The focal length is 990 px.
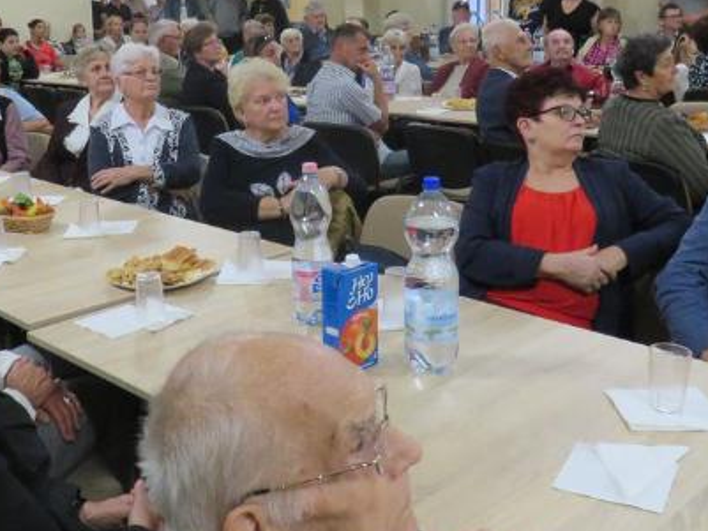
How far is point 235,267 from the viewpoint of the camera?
2.70 m

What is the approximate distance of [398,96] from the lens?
24.3 feet

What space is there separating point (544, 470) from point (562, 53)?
5.79 m

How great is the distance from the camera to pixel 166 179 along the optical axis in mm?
4002

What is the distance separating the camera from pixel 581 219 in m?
2.79

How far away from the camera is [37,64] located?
37.0 feet

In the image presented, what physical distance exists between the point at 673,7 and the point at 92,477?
28.0 feet

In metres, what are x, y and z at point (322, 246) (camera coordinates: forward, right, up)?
(2.62, -0.09, 0.05)

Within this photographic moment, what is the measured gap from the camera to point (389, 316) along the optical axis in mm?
2257

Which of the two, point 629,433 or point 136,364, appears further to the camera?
point 136,364

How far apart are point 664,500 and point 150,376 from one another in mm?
1002

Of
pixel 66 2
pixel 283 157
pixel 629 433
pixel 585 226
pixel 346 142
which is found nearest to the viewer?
pixel 629 433

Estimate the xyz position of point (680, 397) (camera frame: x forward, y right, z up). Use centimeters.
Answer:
(178, 57, -23)

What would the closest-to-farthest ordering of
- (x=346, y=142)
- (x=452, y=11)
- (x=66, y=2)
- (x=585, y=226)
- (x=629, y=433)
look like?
(x=629, y=433), (x=585, y=226), (x=346, y=142), (x=452, y=11), (x=66, y=2)

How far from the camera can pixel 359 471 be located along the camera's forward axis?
1.00m

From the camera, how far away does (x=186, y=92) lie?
6106mm

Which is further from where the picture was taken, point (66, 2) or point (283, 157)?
point (66, 2)

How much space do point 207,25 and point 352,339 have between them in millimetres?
5121

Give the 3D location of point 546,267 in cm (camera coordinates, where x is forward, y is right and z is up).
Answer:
(268, 51, -1)

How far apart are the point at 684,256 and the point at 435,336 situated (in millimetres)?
887

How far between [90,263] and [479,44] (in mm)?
5295

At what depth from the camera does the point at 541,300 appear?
9.14ft
